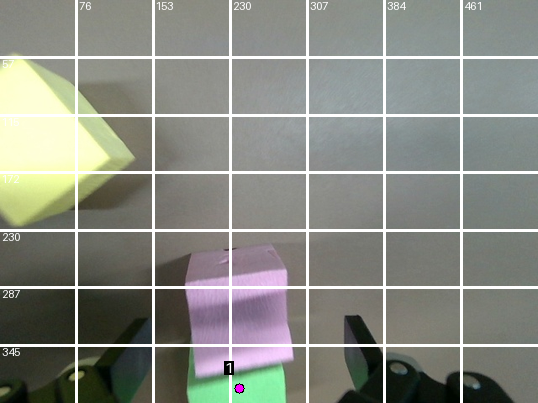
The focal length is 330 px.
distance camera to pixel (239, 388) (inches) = 7.8
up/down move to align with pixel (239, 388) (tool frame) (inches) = down 2.2
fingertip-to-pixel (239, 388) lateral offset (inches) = left 0.3
